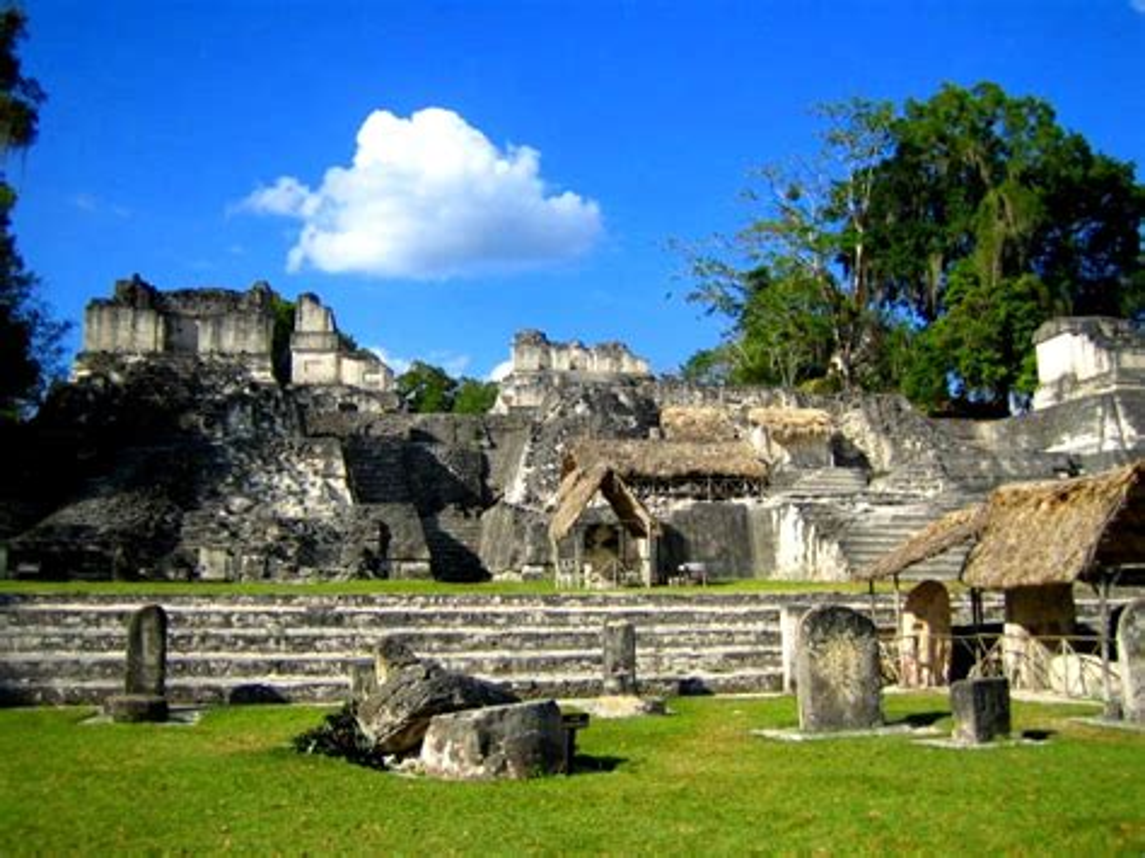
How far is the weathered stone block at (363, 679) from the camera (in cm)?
1063.3
